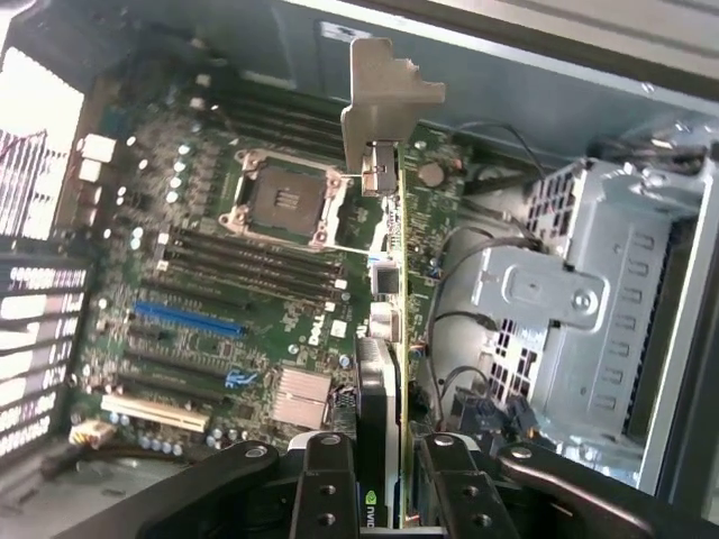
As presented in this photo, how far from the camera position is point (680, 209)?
11.03 inches

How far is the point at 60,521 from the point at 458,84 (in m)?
0.376

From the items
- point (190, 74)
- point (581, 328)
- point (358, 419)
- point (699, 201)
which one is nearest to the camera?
point (358, 419)

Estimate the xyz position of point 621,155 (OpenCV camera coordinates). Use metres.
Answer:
(0.179, -0.081, 0.298)

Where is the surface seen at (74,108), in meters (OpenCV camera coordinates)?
(-0.213, -0.125, 0.328)

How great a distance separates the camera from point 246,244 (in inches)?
14.66

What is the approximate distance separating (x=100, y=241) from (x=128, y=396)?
133mm

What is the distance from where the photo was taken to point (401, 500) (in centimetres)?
12.5

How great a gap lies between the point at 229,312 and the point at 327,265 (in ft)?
0.301

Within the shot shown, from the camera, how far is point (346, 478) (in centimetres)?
8.8

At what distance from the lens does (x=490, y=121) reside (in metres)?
0.338

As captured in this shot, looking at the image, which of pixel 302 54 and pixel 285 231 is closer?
pixel 302 54

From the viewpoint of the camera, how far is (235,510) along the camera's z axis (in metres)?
0.090

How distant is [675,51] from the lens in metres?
0.237

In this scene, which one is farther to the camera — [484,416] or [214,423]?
[214,423]

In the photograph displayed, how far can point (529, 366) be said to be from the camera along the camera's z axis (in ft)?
1.031

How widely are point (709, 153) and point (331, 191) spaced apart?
254mm
